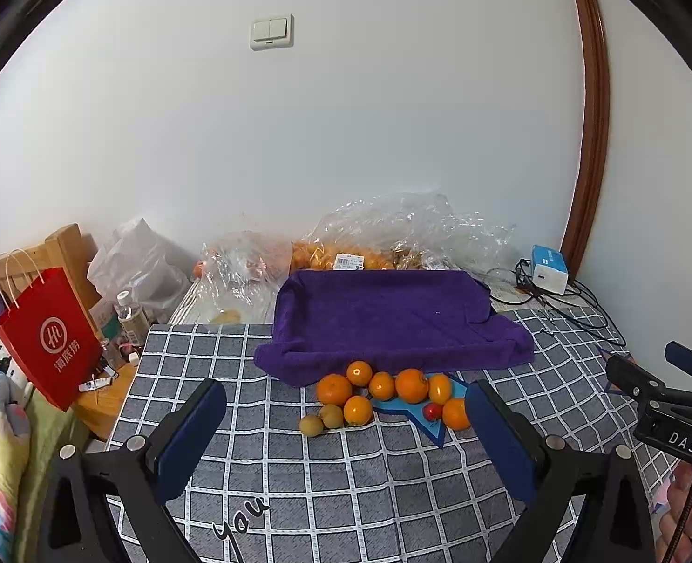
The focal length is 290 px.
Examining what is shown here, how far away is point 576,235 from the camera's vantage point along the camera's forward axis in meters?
0.606

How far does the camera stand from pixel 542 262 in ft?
1.795

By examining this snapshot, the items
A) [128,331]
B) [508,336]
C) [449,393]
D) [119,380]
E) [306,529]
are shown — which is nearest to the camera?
[306,529]

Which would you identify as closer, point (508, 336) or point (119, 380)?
point (508, 336)

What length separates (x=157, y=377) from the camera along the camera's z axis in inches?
12.66

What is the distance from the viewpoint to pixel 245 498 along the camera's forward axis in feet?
0.670

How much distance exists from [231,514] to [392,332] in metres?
0.328

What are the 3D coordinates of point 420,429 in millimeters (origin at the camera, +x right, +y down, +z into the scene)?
(85, 166, 285)

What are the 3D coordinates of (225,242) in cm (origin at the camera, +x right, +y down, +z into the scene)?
(-22.9, -7.7, 50.7)

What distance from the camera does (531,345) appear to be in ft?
1.209

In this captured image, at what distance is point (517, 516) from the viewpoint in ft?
0.579

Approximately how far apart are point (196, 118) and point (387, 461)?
2.313 ft

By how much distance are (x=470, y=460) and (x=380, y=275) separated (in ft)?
1.143

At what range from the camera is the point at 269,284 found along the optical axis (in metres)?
0.487

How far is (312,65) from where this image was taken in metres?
0.459

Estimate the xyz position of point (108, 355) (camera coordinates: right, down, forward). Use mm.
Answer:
(-578, 167, 501)

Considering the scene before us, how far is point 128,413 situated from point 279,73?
646 millimetres

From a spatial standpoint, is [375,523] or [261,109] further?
[261,109]

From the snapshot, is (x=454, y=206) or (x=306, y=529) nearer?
(x=306, y=529)

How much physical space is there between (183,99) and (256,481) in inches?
27.86

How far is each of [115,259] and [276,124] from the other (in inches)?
17.15

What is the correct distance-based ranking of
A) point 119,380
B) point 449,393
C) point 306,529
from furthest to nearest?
point 119,380 > point 449,393 > point 306,529

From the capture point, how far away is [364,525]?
190 millimetres
